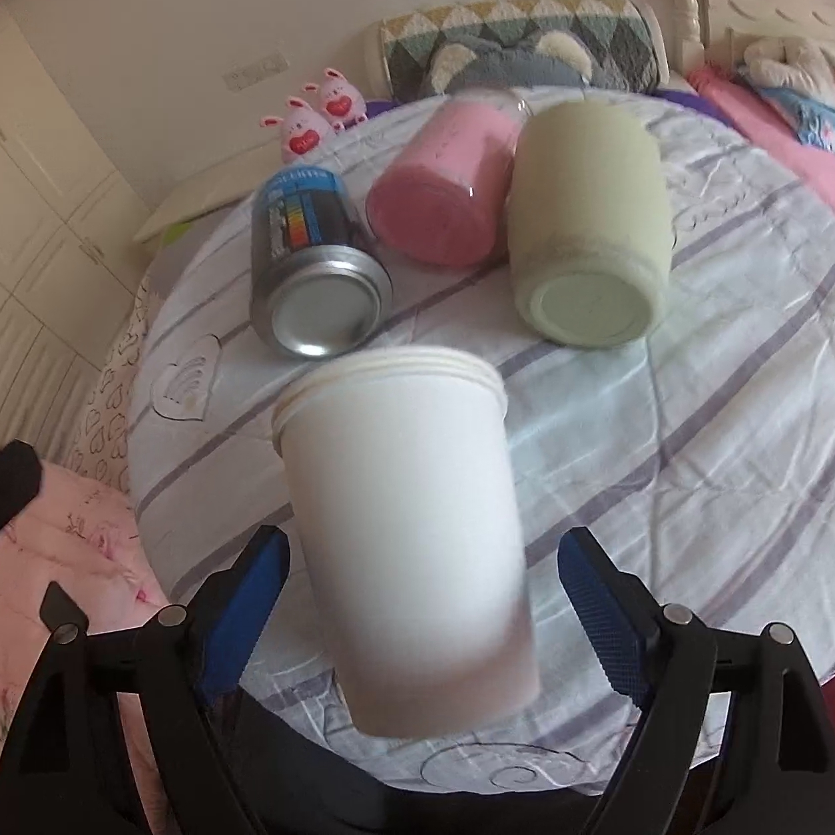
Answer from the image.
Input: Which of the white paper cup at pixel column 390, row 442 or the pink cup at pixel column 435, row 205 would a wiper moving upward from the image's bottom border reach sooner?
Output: the white paper cup
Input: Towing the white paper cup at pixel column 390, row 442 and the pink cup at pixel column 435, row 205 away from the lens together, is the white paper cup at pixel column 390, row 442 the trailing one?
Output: yes
